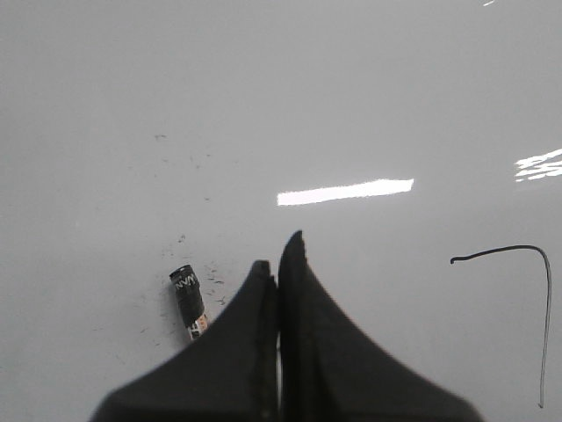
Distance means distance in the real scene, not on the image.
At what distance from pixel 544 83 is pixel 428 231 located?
181 mm

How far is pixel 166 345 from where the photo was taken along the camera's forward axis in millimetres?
380

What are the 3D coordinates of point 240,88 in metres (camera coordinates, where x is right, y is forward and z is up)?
(-0.038, 0.398, 0.095)

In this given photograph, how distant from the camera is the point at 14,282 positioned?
0.37 m

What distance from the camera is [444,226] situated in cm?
40.2

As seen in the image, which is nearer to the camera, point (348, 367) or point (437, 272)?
point (348, 367)

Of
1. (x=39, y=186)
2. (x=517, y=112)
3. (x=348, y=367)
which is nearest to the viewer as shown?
(x=348, y=367)

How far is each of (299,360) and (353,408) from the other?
0.02 metres

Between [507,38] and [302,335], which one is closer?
[302,335]

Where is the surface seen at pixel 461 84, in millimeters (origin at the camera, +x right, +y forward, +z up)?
(170, 410, 101)

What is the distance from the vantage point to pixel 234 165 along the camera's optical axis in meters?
0.39

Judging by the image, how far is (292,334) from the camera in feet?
0.29

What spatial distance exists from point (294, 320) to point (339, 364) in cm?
2.6

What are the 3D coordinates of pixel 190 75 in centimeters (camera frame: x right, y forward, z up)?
(-8.3, 39.5, 10.6)

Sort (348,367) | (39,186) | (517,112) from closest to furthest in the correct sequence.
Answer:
(348,367)
(39,186)
(517,112)

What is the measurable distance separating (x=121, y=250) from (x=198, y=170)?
0.10m

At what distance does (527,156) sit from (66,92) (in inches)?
16.77

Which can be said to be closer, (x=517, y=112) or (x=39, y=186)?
(x=39, y=186)

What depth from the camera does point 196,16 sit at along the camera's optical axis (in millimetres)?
398

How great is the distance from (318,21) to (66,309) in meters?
0.34

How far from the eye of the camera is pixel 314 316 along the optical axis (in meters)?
0.08

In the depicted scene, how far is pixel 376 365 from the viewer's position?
0.07 metres

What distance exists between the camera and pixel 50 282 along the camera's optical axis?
0.38m
